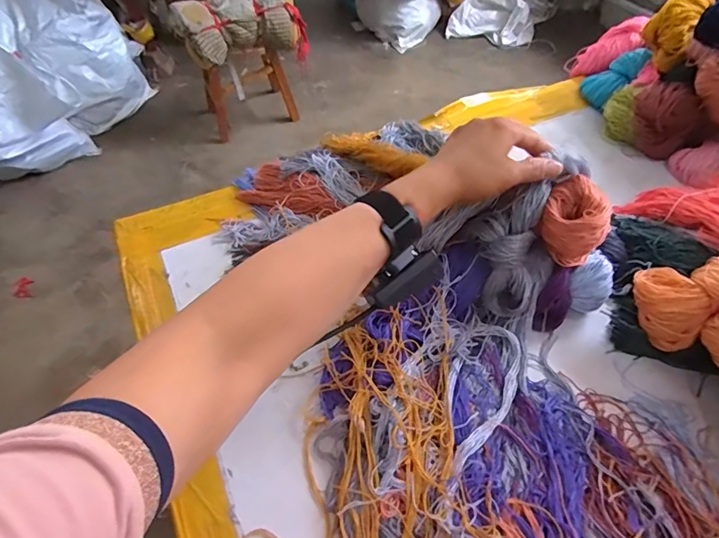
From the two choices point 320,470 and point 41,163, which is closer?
point 320,470

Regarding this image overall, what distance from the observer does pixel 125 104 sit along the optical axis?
1.825 m

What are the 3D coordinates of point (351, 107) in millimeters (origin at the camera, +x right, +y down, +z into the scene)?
(-33, -716, 1974)

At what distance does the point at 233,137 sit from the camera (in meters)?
1.824

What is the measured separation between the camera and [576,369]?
469 mm

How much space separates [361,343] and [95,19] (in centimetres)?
187.1

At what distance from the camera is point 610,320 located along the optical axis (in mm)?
506

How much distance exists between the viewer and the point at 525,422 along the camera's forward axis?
0.423 metres

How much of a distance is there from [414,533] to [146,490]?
249mm

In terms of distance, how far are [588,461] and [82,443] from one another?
399 mm

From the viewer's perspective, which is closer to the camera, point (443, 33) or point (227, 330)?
point (227, 330)

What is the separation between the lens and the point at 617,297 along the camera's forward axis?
1.705ft

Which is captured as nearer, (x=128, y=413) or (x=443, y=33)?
(x=128, y=413)

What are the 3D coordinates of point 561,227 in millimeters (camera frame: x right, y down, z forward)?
(190, -39, 419)

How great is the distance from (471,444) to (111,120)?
1934 millimetres

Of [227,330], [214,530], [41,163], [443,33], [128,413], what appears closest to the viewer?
[128,413]

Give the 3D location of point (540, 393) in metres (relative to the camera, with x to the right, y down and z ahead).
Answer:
(0.182, 0.125, 0.448)

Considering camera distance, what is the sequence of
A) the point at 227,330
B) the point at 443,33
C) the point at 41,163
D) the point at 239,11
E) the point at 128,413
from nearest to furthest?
the point at 128,413 → the point at 227,330 → the point at 239,11 → the point at 41,163 → the point at 443,33

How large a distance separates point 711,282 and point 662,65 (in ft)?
1.424

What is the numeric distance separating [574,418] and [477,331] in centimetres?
12.1

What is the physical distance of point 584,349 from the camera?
484 mm

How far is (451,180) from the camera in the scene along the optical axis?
37.3 cm

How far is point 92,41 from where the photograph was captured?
1.662 meters
